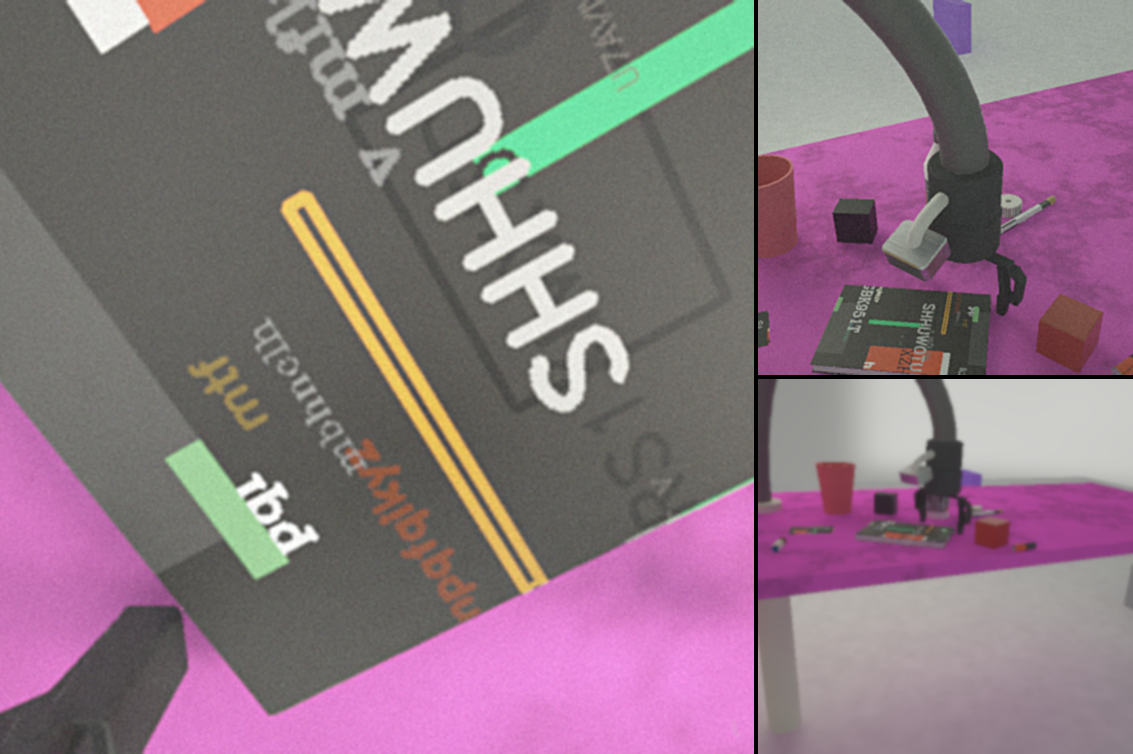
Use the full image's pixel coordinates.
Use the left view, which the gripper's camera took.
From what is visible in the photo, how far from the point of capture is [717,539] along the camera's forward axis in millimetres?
122

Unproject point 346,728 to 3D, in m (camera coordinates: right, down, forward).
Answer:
(-0.005, 0.062, 0.138)

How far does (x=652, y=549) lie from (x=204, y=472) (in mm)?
72

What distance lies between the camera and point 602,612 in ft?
0.418

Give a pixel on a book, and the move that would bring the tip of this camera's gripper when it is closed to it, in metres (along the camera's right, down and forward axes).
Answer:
[461,261], offset (-0.005, -0.058, -0.026)

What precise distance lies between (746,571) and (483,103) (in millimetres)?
87

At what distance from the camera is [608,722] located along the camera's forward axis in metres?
0.134

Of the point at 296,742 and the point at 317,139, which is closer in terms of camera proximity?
the point at 317,139

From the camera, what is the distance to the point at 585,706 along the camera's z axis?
13.4 centimetres

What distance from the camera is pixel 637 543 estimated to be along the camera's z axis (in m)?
0.123

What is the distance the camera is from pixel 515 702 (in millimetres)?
134

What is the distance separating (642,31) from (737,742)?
12.2 cm

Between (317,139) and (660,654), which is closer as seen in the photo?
(317,139)

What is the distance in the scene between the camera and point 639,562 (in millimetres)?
124

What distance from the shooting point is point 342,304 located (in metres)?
0.101

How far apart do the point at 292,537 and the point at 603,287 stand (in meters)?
0.056

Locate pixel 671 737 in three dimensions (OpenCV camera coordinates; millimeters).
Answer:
(53, 65, 135)
